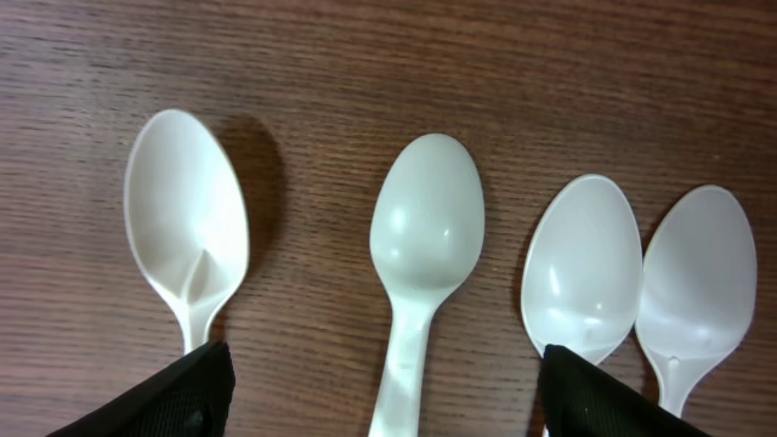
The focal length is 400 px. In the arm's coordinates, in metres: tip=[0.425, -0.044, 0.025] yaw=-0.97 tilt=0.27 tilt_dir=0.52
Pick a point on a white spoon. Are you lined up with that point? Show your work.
White spoon: at (185, 208)
Going straight down, the gripper lands at: (382, 304)
Error right in the picture ≈ -0.058 m
Error up in the picture ≈ 0.034 m
Picture right, in the arm's axes = (cos(yaw), sin(yaw)) = (cos(-0.97), sin(-0.97)) = (0.565, -0.825)
Picture up, in the arm's axes = (-sin(yaw), cos(yaw)) = (0.825, 0.565)
Move = error right × picture right + error up × picture up = -0.058 × (0.565, -0.825) + 0.034 × (0.825, 0.565) = (-0.005, 0.067) m
New position = tip + move = (0.425, -0.044) + (-0.005, 0.067) = (0.420, 0.023) m
Length of the move = √((-0.005)² + 0.067²) = 0.067 m
Lined up (within 0.02 m)? 0.067 ≥ 0.02, so no
